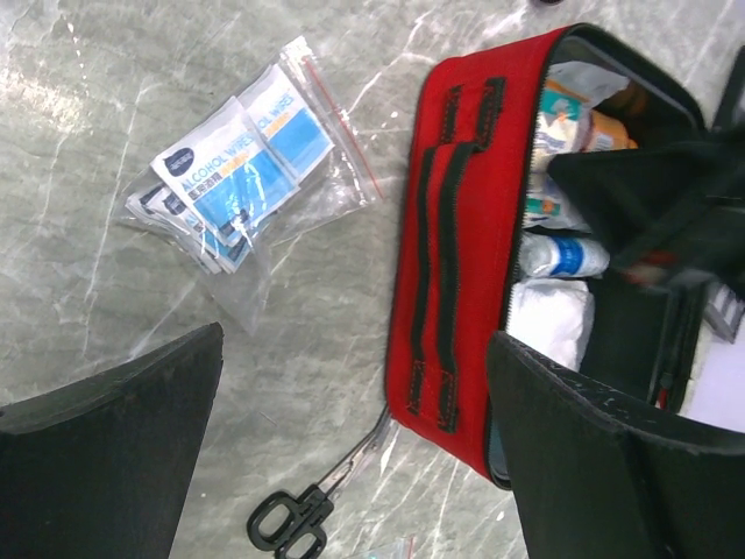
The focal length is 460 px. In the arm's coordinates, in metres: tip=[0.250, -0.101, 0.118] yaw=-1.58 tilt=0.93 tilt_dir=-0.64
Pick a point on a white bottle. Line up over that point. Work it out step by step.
White bottle: pixel (547, 256)
Where the gripper would land: (230, 287)
Gap right in the picture ≈ 0.219 m
Gap up in the picture ≈ 0.005 m
Picture right, in the arm's axes = (cos(yaw), sin(yaw)) = (cos(-1.58), sin(-1.58)) = (-0.009, -1.000)
Picture up, in the arm's axes = (-sin(yaw), cos(yaw)) = (1.000, -0.009)
Move = gap right * picture right + gap up * picture up = 0.219 * (-0.009, -1.000) + 0.005 * (1.000, -0.009) = (0.003, -0.219) m
New position = tip + move = (0.250, -0.101) + (0.003, -0.219) = (0.253, -0.320) m
Distance to move = sqrt(0.003^2 + (-0.219)^2) = 0.219 m
Already lined up (within 0.02 m)? 0.219 >= 0.02, so no
